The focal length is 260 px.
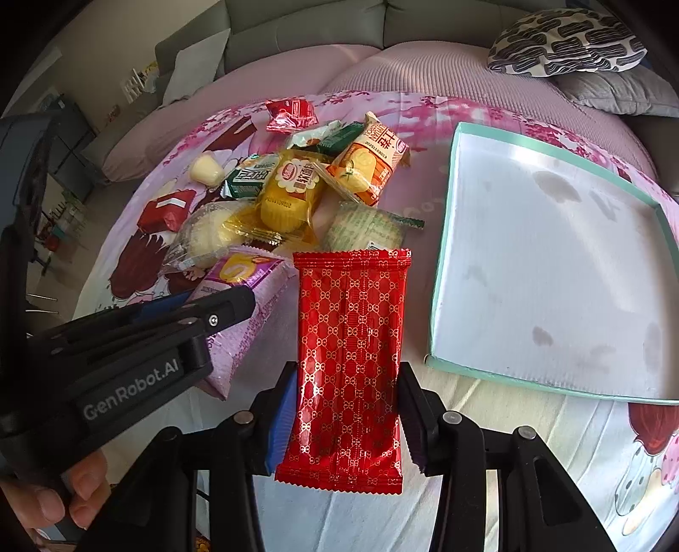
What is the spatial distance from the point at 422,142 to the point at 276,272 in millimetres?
219

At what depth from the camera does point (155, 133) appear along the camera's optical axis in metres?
0.634

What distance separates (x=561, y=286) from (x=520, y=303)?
44 mm

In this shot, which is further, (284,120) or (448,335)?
(284,120)

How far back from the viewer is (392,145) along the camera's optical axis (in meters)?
0.191

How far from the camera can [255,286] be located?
0.472ft

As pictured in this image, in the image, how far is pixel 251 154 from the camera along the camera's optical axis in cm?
28.3

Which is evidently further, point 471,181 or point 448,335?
point 471,181

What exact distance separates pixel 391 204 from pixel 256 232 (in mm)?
113

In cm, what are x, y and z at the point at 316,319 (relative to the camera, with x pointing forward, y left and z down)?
(11.7, 1.2, 0.9)

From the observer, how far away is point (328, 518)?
0.120 meters

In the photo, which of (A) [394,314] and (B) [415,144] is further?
(B) [415,144]

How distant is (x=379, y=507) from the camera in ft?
0.390

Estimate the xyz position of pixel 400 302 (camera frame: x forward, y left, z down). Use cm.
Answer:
(11.6, -2.5, 0.1)

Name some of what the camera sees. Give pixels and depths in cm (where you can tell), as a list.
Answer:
- teal tray [450,238]
- red packet [350,361]: 11.1 cm

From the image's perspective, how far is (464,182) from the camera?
20.0cm

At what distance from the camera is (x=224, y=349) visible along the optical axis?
0.404ft

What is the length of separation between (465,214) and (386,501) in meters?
0.212
